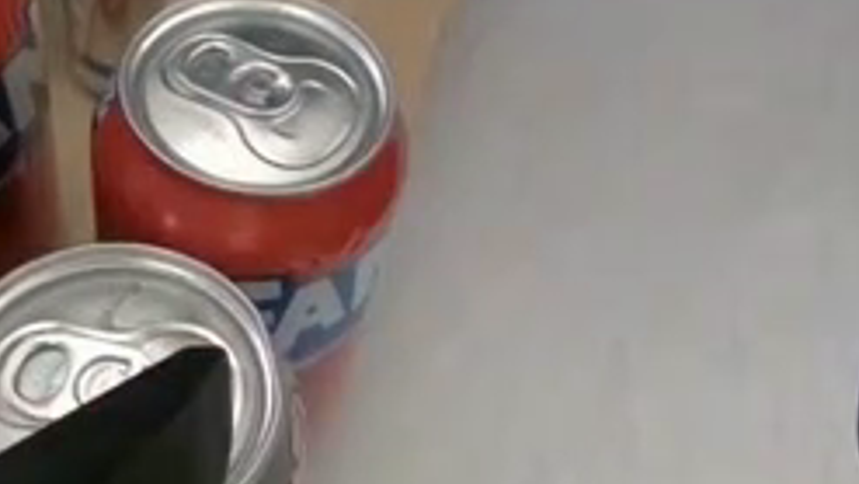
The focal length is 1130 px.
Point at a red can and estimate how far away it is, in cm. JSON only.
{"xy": [252, 151], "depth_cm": 22.1}
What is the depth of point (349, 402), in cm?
38.4
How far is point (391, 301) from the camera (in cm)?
41.2
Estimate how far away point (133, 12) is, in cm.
34.0
